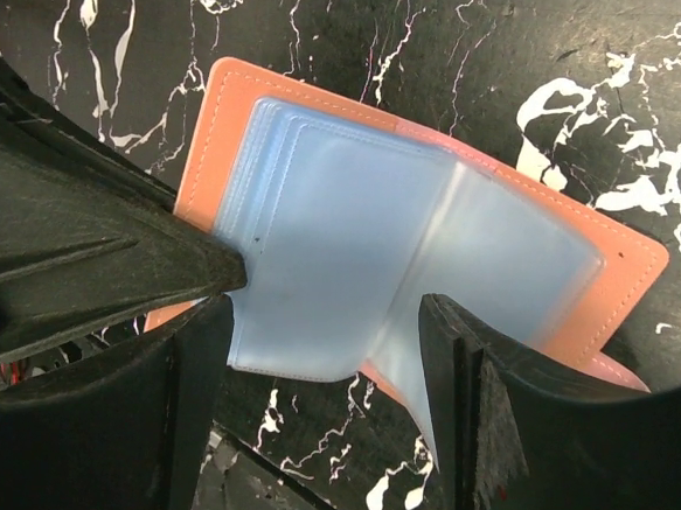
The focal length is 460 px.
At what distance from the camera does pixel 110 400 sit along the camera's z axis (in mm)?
74

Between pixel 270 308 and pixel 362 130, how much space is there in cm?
6.8

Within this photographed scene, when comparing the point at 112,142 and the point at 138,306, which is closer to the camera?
the point at 138,306

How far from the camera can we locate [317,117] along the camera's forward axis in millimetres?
131

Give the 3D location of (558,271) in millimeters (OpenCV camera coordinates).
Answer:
(68, 5, 142)

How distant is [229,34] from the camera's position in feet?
0.620

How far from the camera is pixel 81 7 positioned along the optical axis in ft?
0.734

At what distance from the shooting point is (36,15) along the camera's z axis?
0.240m

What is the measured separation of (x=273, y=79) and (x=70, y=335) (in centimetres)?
9.2

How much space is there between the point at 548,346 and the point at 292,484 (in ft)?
0.523

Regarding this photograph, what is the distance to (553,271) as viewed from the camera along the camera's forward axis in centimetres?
14.3

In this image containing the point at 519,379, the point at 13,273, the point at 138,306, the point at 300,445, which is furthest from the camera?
the point at 300,445

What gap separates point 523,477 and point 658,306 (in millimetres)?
104

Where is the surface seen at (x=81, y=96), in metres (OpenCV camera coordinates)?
(-0.135, -0.083, 0.239)

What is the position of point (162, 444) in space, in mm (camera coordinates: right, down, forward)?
(-36, 39, 94)

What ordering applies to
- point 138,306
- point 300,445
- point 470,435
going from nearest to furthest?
1. point 470,435
2. point 138,306
3. point 300,445

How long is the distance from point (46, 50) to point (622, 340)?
300 mm

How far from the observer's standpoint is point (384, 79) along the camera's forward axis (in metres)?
0.164

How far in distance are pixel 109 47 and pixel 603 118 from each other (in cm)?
21.8

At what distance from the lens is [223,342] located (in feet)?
0.438

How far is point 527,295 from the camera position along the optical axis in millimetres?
148

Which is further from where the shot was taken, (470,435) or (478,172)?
(478,172)

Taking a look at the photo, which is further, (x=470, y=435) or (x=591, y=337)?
(x=591, y=337)
